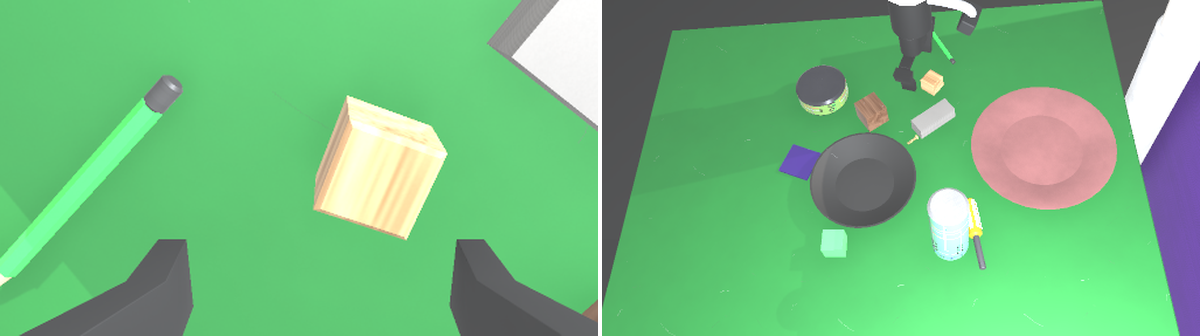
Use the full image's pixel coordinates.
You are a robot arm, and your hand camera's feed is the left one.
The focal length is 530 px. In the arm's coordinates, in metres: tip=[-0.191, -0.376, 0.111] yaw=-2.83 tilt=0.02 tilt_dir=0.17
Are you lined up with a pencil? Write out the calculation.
Pencil: pixel (91, 174)
Where the gripper would land: (323, 237)
Offset right in the image ≈ -0.069 m
Offset up in the image ≈ 0.023 m
Image right, in the arm's axes = (cos(yaw), sin(yaw)) = (cos(-2.83), sin(-2.83)) = (-0.952, -0.307)
Image up, in the arm's axes = (-sin(yaw), cos(yaw)) = (0.307, -0.952)
Move = offset right × image right + offset up × image up = -0.069 × (-0.952, -0.307) + 0.023 × (0.307, -0.952) = (0.073, -0.001) m
Goal = tip + move = (-0.191, -0.376) + (0.073, -0.001) = (-0.118, -0.377) m
Length of the move = √(0.073² + (-0.001)²) = 0.073 m
Lined up (within 0.02 m)? 0.073 ≥ 0.02, so no
